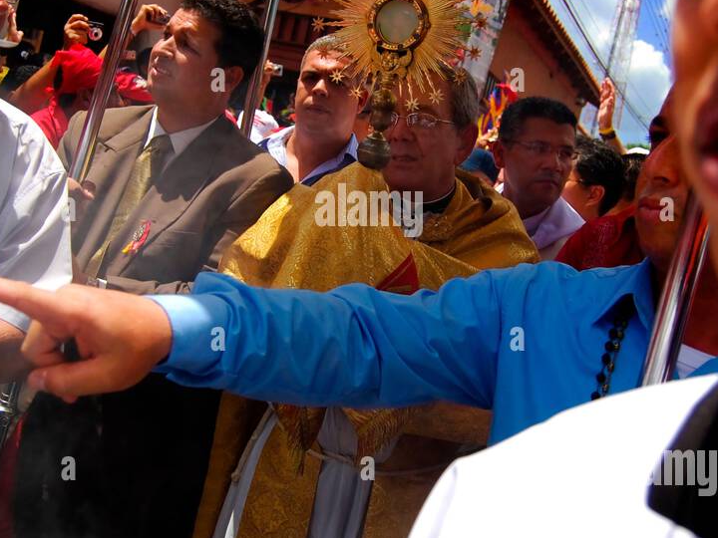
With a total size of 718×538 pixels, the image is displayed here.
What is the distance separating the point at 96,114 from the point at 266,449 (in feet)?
3.72

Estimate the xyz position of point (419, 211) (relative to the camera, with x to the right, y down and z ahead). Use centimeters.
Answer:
(20, -19, 303)

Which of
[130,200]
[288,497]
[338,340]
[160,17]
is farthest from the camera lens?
[160,17]

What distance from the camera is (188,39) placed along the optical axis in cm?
335

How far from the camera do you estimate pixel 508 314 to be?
1.93 metres

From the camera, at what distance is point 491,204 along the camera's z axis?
10.4 feet

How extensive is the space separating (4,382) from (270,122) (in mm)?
3922

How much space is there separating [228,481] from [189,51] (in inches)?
62.1

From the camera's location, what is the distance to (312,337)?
1769 mm

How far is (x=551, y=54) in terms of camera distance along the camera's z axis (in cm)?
1994

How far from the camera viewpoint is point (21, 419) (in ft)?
10.4

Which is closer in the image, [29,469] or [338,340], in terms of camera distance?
[338,340]

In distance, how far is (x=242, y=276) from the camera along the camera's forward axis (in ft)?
8.72

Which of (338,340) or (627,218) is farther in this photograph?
(627,218)

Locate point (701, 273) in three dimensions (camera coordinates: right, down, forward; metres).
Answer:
(0.78, 0.01, 2.04)

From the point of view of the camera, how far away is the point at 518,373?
1.86 meters

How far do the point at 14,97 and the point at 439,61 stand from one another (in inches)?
107

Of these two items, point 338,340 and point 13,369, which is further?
point 13,369

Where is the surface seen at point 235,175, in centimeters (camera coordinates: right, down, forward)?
(-41, -31, 302)

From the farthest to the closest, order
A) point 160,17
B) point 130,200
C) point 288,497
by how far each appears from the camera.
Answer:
point 160,17 > point 130,200 > point 288,497

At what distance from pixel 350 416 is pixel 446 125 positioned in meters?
1.18

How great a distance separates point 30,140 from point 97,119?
36cm

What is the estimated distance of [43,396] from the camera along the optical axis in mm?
2910
